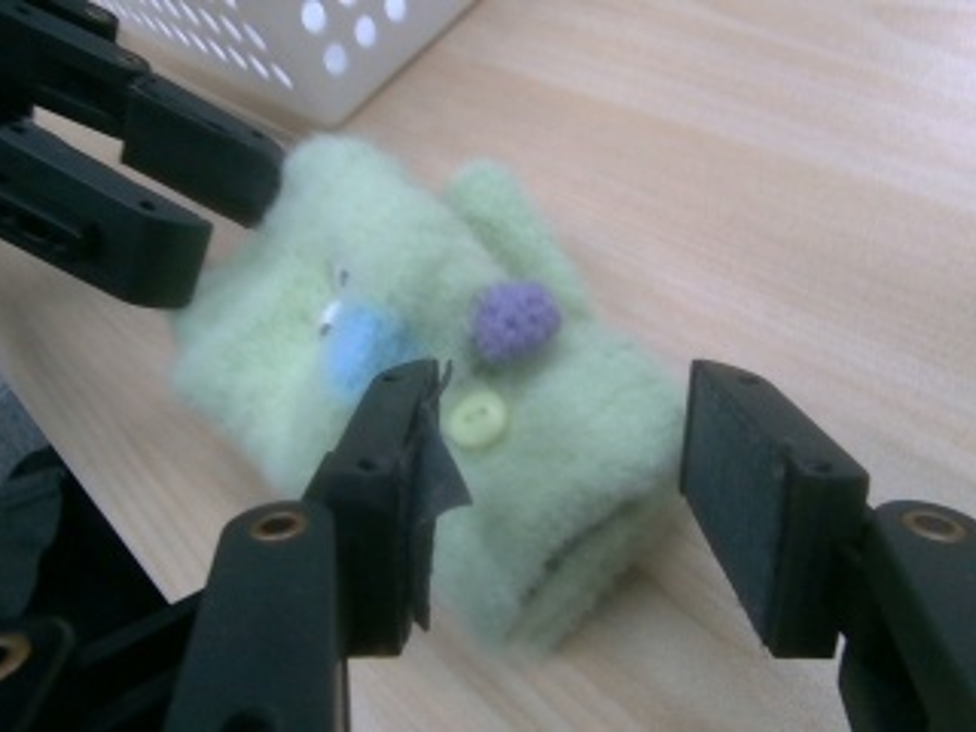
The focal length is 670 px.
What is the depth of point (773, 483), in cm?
7.2
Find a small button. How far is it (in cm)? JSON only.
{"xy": [477, 419], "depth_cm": 12.0}
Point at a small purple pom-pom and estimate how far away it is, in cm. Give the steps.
Position in the image: (520, 315)
Opposite edges: (474, 321), (559, 321)
Apparent span = 559 − 474 = 85 px
Physical span ≈ 1.7 cm
Depth = focal length × physical span / apparent span = 670 × 1.7 / 85 = 13.4 cm
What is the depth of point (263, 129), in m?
0.256
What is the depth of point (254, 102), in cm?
26.7
